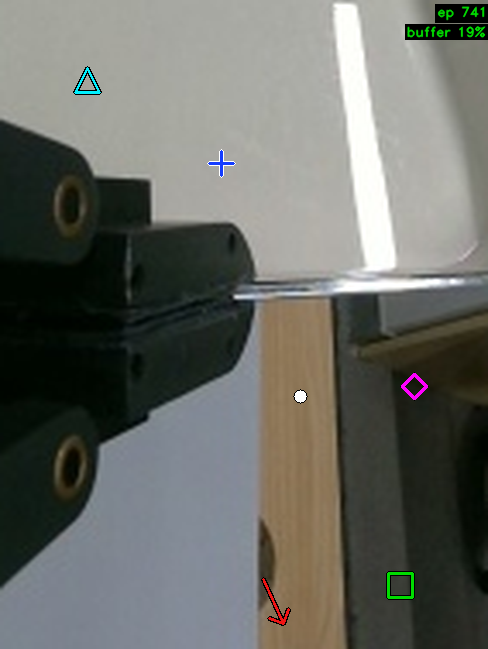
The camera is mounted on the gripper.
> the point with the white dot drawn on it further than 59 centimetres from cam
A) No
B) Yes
A)
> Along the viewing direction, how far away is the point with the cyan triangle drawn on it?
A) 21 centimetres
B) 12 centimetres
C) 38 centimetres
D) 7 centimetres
B)
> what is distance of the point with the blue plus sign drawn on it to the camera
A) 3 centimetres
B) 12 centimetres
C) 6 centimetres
B)
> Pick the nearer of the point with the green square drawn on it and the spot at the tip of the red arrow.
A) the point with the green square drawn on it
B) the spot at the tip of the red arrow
B)
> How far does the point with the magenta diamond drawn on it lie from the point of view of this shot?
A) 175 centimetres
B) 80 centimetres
A)
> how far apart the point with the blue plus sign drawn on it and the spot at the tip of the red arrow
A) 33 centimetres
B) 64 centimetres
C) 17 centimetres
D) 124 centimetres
A)
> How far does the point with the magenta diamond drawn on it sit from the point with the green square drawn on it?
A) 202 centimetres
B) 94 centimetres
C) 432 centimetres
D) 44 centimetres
D)
